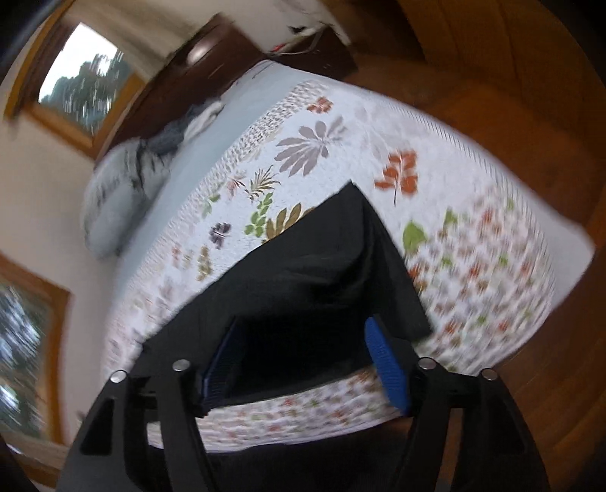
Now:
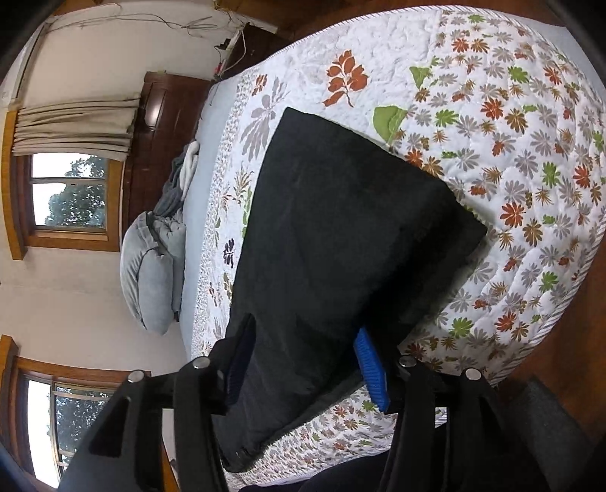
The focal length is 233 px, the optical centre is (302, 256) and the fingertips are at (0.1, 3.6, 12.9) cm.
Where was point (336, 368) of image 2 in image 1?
[304, 369]
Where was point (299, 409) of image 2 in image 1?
[247, 392]
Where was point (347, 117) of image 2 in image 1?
[387, 211]
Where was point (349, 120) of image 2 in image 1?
[388, 215]
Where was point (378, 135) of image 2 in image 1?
[402, 242]
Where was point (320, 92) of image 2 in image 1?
[375, 169]
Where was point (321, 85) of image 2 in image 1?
[379, 163]
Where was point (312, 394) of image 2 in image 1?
[272, 382]
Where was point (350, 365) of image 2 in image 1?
[318, 369]
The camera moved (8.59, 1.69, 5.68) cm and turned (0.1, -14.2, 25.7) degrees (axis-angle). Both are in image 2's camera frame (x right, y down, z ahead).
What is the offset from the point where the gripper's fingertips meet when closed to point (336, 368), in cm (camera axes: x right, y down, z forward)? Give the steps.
In image 1: (304, 369)
Lens distortion: small
Without the rotation = (304, 369) rotated by (-0.1, 14.2, -25.7) degrees = (414, 350)
Parallax in x = 414 - 336 = 78 px
Pixels from centre = 414 - 302 = 112 px
Depth = (focal length * move right - pixels from centre * move ahead) / parallax = (233 * 8.59 - 112 * 5.68) / 78 = (2001.47 - 636.16) / 78 = 1365.31 / 78 = 17.5 cm
Right of the camera: about 2.8 cm
Down from the camera: about 9.2 cm
From the fingertips = (right, down, depth) - fingertips = (2.8, 9.2, 17.5) - (0.1, 3.6, 12.9) = (2.7, 5.6, 4.6) cm
Between the fingers? no
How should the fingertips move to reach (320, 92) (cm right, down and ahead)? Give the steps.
In image 1: (375, 169)
Lens distortion: large, but it mostly cancels out here
Without the rotation = (375, 169) rotated by (-0.1, 14.2, -25.7) degrees = (391, 123)
Parallax in x = 391 - 320 = 71 px
Pixels from centre = 391 - 302 = 89 px
Depth = (focal length * move right - pixels from centre * move ahead) / parallax = (233 * 8.59 - 89 * 5.68) / 71 = (2001.47 - 505.52) / 71 = 1495.95 / 71 = 21.1 cm
Right of the camera: about 1.9 cm
Down from the camera: about -18.2 cm
From the fingertips = (right, down, depth) - fingertips = (1.9, -18.2, 21.1) - (0.1, 3.6, 12.9) = (1.8, -21.8, 8.2) cm
Between the fingers? no
